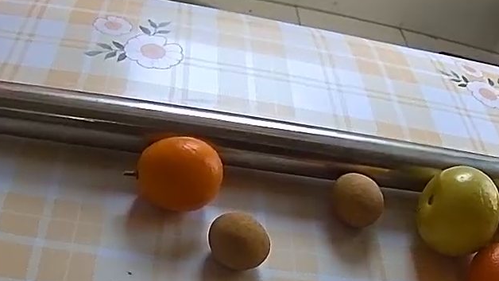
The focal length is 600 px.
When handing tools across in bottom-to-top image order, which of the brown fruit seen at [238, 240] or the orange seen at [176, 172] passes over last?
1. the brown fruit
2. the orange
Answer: 2.
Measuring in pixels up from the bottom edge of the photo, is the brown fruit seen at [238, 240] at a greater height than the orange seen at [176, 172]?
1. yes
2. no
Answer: 2.
